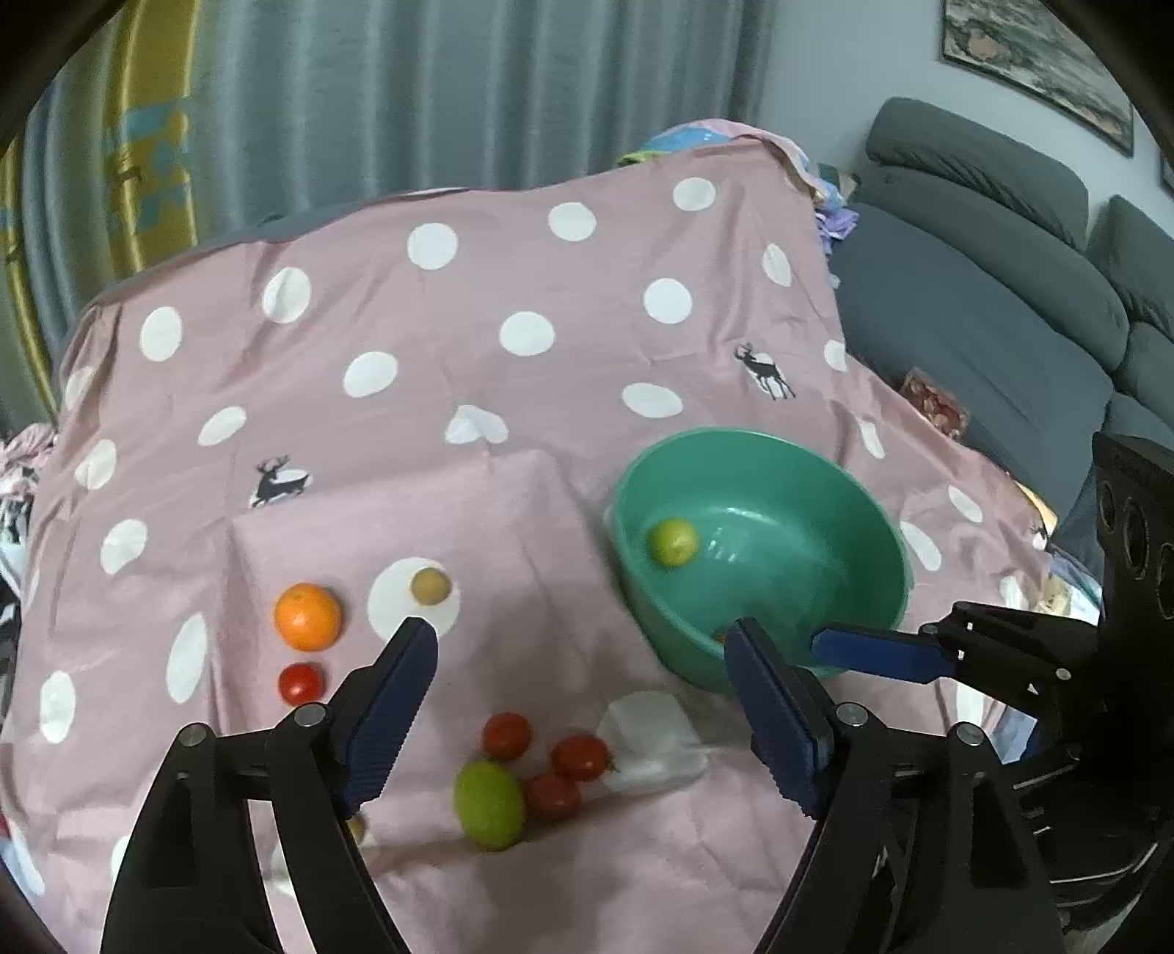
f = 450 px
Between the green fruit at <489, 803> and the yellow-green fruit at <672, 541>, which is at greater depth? the yellow-green fruit
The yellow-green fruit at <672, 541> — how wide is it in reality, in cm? 3.7 cm
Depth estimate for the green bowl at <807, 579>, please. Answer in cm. 33.0 cm
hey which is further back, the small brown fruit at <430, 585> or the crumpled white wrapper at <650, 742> the small brown fruit
